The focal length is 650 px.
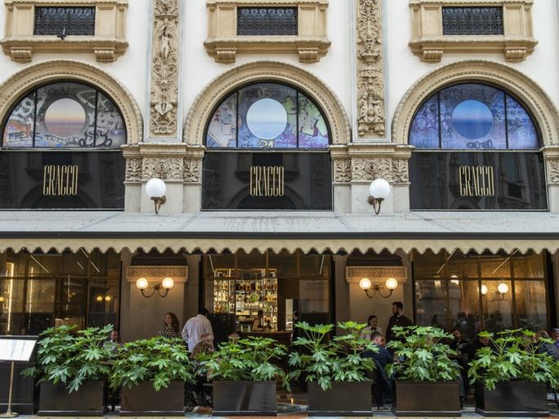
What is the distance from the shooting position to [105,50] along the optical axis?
14231 millimetres

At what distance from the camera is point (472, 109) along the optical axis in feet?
47.5

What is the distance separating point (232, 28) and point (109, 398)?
27.2ft

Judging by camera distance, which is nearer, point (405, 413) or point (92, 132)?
point (405, 413)

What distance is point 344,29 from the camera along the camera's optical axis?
47.8 feet

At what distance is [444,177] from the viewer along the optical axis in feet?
46.5

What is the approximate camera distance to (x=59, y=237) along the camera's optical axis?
1033 cm

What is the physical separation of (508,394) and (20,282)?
10.4 metres

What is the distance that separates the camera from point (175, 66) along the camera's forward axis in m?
14.2

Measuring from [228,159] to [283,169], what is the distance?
1.23 meters

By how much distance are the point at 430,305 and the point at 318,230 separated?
491cm

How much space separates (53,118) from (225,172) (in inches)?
160

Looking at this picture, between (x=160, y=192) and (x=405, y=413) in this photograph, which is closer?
(x=405, y=413)

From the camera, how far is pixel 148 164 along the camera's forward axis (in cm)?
1390

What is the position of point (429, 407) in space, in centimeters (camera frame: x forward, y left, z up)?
(965, -223, -294)

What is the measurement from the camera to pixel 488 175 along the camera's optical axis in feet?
46.6

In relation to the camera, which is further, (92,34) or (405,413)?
(92,34)

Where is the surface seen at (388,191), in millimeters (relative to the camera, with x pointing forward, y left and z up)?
(12750, -2142, 347)

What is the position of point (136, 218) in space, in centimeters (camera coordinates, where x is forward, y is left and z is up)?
(1266, 281, -17)

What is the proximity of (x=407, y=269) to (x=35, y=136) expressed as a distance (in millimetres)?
8785

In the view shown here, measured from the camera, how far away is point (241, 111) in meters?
14.5
